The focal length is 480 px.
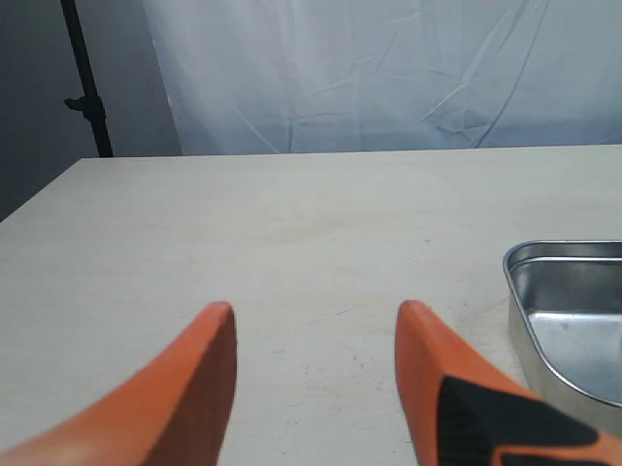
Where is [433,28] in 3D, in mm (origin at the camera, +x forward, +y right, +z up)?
(657, 170, 250)

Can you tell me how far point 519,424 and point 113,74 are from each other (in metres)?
0.793

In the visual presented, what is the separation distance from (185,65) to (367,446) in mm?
605

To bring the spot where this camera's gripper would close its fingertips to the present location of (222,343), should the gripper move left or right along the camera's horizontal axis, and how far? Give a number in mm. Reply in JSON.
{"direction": "left", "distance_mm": 20}

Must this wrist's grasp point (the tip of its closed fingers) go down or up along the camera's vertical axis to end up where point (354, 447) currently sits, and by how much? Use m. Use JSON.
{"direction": "down", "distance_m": 0.114}

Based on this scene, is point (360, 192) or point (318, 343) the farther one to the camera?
point (360, 192)

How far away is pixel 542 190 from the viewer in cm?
55.8

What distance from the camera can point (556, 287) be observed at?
370 mm

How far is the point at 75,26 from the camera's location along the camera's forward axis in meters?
0.688

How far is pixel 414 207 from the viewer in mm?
545

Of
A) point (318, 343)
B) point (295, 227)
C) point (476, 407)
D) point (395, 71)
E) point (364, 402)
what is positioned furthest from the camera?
point (395, 71)

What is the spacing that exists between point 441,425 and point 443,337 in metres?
0.017

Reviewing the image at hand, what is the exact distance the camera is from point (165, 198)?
594 millimetres

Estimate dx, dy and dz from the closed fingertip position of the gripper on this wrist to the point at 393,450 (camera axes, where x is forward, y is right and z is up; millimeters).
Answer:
(175, 49, -115)

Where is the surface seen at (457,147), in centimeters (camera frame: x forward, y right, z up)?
(73.8, 22.7, 10.0)

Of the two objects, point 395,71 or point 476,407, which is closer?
point 476,407

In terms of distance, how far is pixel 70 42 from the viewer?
2.348 feet

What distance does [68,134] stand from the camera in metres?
0.806

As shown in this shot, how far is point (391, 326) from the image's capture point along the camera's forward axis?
0.385 m

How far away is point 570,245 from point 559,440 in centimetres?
33.5

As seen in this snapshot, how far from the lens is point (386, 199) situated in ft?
1.854

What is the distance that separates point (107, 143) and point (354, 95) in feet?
1.336

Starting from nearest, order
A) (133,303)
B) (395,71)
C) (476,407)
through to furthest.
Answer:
(476,407)
(133,303)
(395,71)

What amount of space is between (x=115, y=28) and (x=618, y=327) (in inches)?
28.21

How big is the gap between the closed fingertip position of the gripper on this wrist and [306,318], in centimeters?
28.4

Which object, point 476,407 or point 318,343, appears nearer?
point 476,407

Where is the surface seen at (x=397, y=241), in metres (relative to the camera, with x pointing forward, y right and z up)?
(0.489, 0.089, -0.030)
